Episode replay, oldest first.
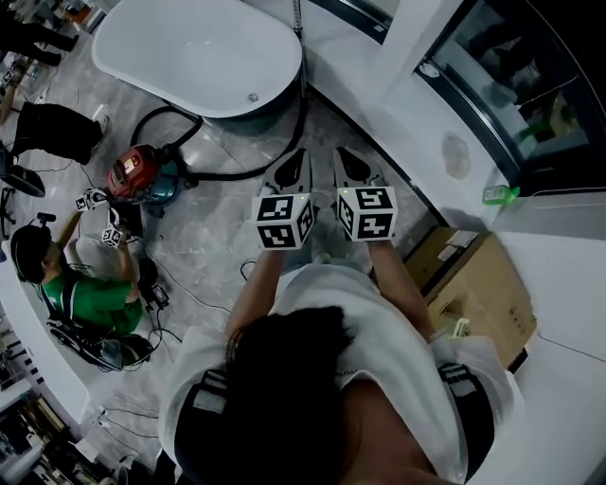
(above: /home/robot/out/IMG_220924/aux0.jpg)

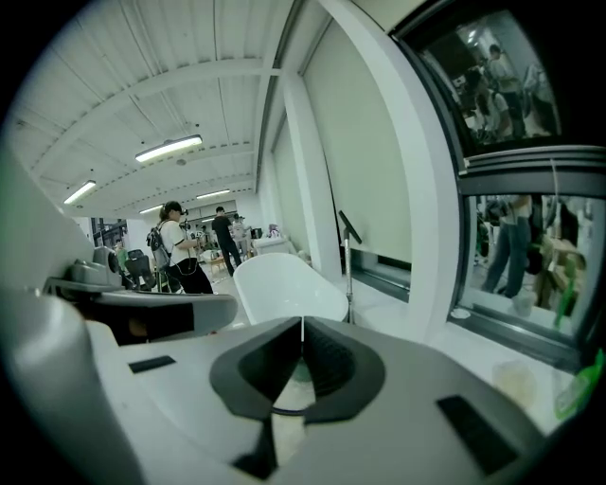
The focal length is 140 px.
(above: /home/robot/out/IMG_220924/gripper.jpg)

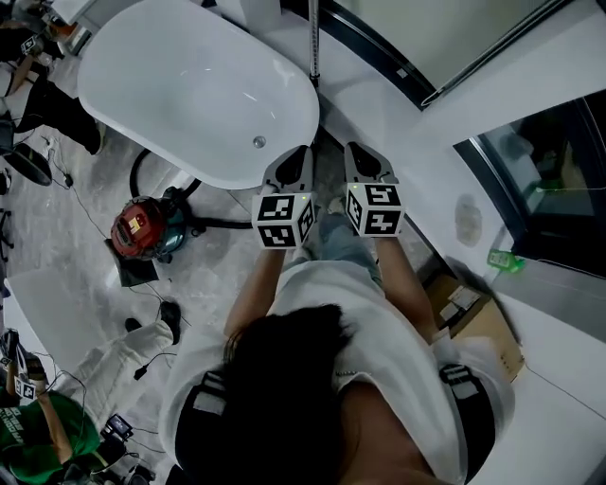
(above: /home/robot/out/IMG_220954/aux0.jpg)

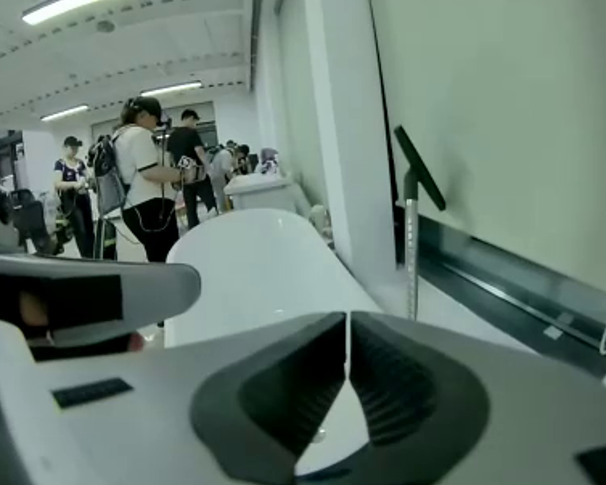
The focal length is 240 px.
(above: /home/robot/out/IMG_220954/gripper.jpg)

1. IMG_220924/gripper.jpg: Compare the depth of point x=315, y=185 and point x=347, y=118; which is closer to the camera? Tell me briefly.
It's point x=347, y=118.
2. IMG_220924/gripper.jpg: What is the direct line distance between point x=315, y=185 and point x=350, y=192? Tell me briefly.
Looks like 32.9 centimetres.
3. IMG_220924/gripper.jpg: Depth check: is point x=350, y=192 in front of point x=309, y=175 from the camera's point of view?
yes
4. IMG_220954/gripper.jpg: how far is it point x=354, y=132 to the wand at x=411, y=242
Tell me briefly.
My estimate is 46.7 centimetres.
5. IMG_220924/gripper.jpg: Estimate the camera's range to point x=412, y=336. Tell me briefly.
39.9 centimetres from the camera.
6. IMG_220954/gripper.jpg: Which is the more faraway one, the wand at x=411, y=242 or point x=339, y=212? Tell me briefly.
Point x=339, y=212 is the farther one.
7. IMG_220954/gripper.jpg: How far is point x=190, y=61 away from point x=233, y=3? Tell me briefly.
Just about 238.9 centimetres.
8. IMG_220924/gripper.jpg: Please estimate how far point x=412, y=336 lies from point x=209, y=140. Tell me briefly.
Just about 386.2 centimetres.
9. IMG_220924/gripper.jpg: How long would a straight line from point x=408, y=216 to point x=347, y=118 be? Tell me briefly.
Roughly 74.9 centimetres in a straight line.
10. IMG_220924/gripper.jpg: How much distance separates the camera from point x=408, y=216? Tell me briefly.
Point x=408, y=216 sits about 57.6 centimetres away.
